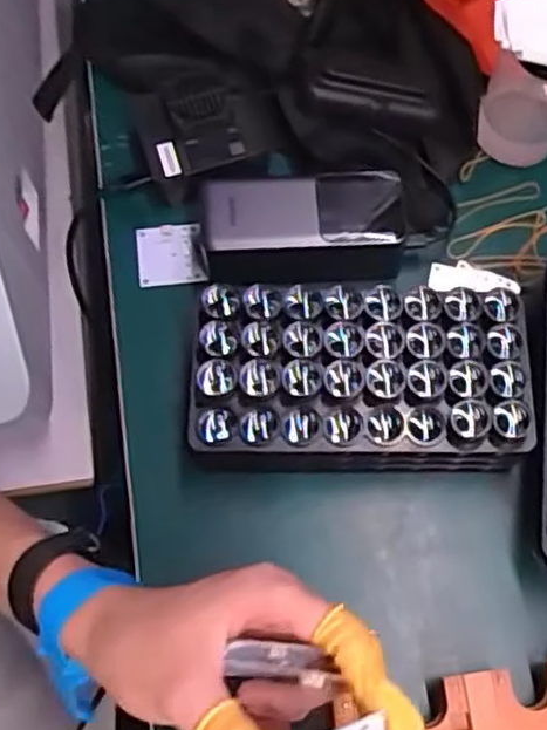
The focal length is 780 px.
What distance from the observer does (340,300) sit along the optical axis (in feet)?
1.484

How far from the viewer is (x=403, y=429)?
1.440 ft

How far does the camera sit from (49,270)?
0.676 metres

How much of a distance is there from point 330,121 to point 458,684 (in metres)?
0.369

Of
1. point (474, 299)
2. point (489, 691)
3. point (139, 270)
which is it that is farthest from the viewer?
point (139, 270)

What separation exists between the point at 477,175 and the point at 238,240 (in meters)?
0.192

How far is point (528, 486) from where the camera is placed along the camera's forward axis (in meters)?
0.474

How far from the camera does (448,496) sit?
477 mm

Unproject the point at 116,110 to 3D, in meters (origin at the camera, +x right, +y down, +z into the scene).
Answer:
(-0.108, -0.179, 0.571)

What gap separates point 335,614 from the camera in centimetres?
31.7

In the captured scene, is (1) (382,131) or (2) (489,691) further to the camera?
(1) (382,131)

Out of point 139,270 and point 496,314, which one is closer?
point 496,314

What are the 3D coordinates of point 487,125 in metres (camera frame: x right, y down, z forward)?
(0.156, -0.173, 0.558)

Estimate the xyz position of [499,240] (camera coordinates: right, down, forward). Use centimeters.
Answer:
(15.9, -8.7, 53.8)

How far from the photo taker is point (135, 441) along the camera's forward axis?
19.85 inches

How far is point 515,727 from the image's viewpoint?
40.1 cm

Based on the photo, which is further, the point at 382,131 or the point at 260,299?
the point at 382,131

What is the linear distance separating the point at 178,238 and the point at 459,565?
11.10 inches

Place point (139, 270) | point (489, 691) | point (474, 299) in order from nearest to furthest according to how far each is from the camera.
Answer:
point (489, 691) < point (474, 299) < point (139, 270)

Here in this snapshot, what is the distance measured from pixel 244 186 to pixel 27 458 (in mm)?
313

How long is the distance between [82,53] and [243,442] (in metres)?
0.351

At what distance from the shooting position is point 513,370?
43.6 centimetres

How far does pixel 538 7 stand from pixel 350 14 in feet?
0.519
